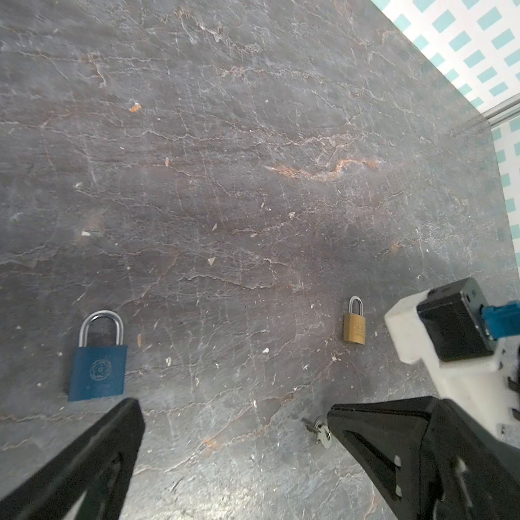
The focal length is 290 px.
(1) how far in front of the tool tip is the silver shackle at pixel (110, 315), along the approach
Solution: 7.2 centimetres.
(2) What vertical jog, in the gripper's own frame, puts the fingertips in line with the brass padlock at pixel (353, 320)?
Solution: Down 8.7 centimetres.
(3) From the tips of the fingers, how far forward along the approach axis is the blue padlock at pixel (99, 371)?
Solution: 5.0 centimetres.
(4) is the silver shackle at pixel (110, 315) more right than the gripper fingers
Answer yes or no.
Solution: No.
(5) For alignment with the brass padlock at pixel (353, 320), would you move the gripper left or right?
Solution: Right.
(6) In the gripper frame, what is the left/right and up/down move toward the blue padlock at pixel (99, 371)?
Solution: Left 9.7 centimetres and down 3.4 centimetres.
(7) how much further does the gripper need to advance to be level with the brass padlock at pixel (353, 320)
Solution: 15.2 centimetres.
